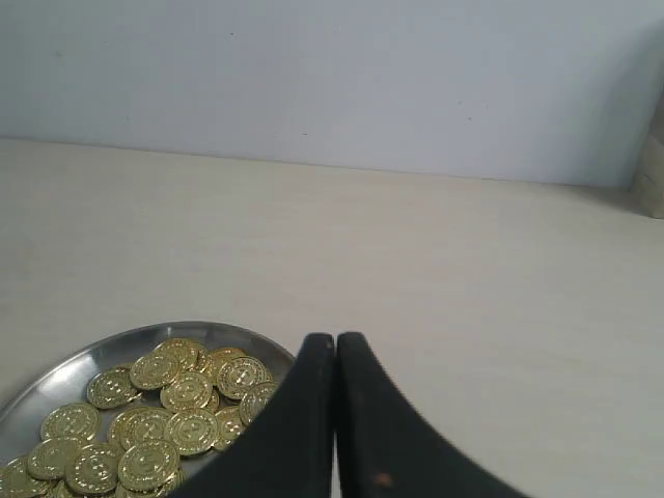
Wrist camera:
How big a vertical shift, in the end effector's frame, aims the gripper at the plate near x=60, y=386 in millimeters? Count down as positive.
+156
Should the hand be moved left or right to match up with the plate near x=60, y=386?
left
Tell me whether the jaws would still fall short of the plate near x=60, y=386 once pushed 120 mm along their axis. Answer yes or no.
Yes.
